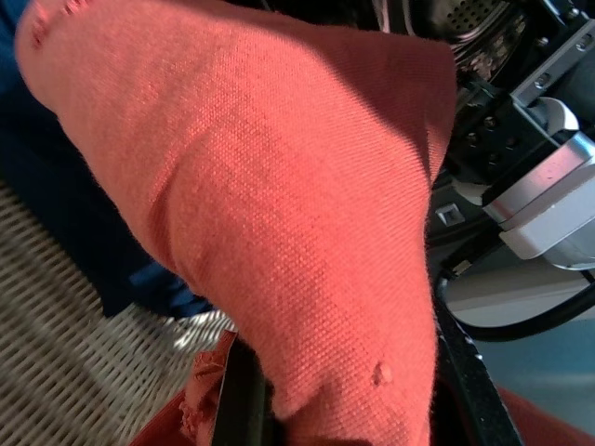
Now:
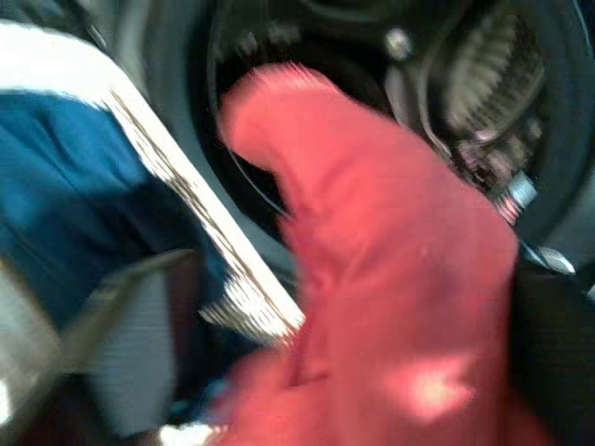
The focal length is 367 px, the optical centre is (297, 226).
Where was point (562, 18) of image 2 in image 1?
out of view
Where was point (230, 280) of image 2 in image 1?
hidden
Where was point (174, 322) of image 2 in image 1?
on the gripper
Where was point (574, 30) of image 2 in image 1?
out of view
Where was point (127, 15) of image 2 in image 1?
out of view
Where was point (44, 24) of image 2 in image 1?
out of view
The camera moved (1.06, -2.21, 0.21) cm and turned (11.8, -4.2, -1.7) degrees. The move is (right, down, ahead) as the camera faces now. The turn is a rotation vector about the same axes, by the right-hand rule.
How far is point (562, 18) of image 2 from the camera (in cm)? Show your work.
Match in image 1: out of view, so can't triangulate
Depth by eye ~ 19.1 cm
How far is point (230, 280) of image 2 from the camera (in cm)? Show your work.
Match in image 1: hidden, so can't triangulate
Depth by eye ~ 30.4 cm
